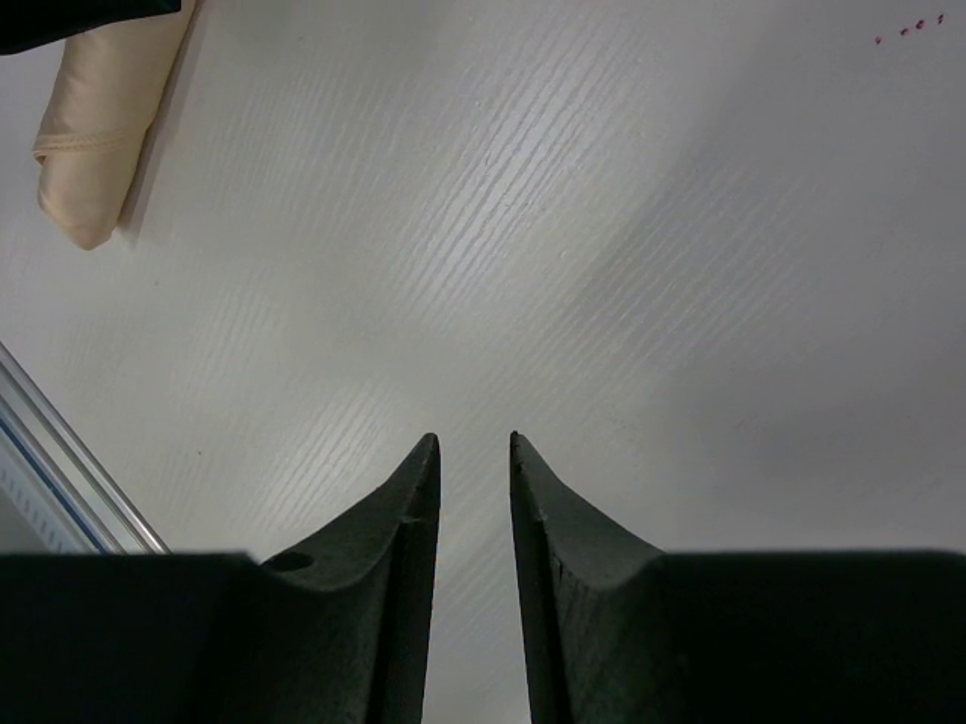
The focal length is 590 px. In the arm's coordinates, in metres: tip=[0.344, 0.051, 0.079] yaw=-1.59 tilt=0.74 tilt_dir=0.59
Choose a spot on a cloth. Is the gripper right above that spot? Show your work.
Cloth: pixel (115, 67)
Where the gripper would land: (569, 371)
Offset right in the picture ≈ -0.202 m
Offset up in the picture ≈ 0.116 m
Picture right, in the arm's axes = (cos(yaw), sin(yaw)) = (cos(-1.59), sin(-1.59)) = (-0.019, -1.000)
Picture up, in the arm's axes = (-sin(yaw), cos(yaw)) = (1.000, -0.019)
Move = offset right × picture right + offset up × picture up = -0.202 × (-0.019, -1.000) + 0.116 × (1.000, -0.019) = (0.120, 0.200) m
Goal = tip + move = (0.344, 0.051) + (0.120, 0.200) = (0.464, 0.251) m
Length of the move = √(0.120² + 0.200²) = 0.233 m
Lined up (within 0.02 m)? 0.233 ≥ 0.02, so no
